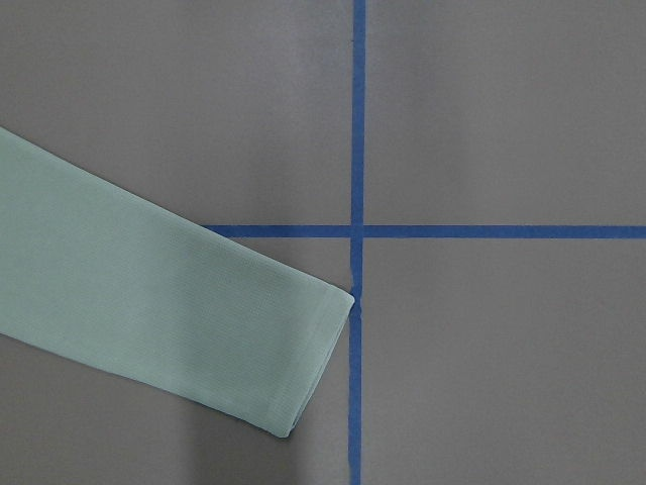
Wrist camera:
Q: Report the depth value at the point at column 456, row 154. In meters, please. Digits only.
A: 0.376
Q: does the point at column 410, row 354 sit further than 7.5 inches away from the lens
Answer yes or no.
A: yes
